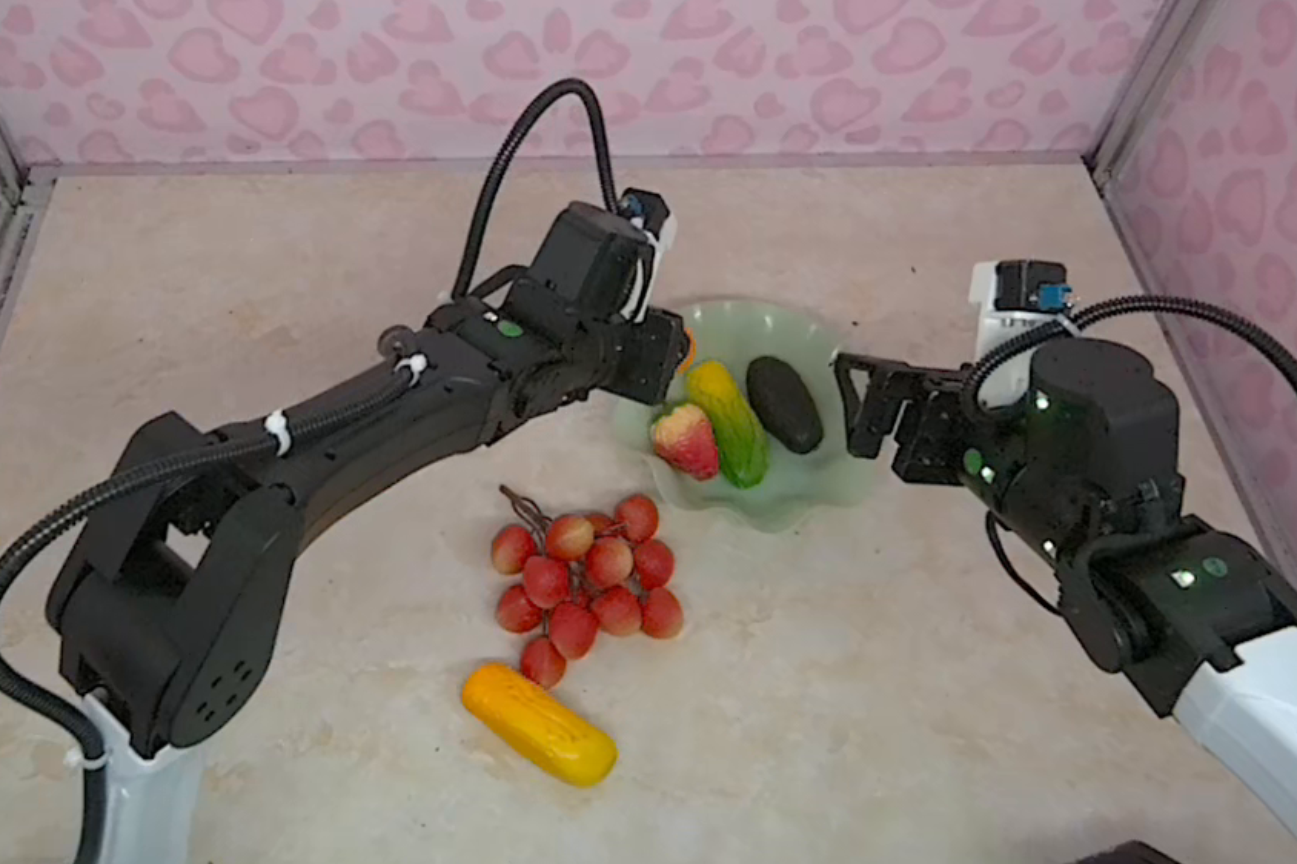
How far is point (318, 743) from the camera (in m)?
0.856
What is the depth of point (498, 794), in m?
0.833
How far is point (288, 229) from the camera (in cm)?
118.9
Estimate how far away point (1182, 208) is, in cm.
115.8
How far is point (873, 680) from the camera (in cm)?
88.7
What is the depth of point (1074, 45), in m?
1.159
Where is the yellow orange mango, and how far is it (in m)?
(537, 720), 0.829 m
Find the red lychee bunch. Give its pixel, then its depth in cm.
(573, 580), 89.6 cm
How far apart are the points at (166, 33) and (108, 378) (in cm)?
34.2
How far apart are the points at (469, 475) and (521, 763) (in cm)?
24.6
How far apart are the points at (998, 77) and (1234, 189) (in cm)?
24.2
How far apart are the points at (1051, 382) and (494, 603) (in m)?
0.476
